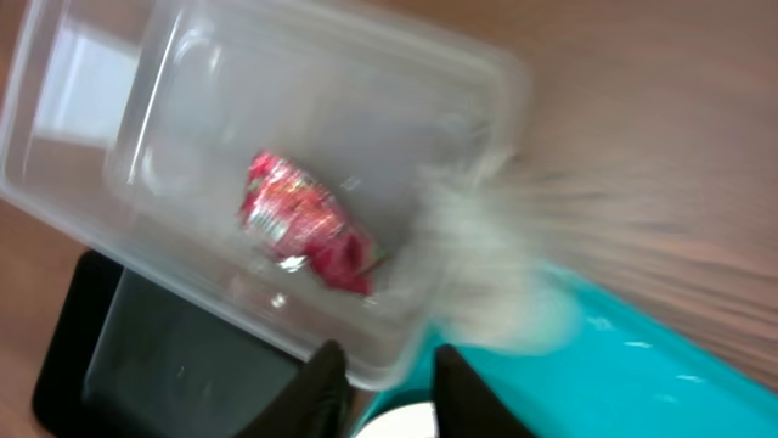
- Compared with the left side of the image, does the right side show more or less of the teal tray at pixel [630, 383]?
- more
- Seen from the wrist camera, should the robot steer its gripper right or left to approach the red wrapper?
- left
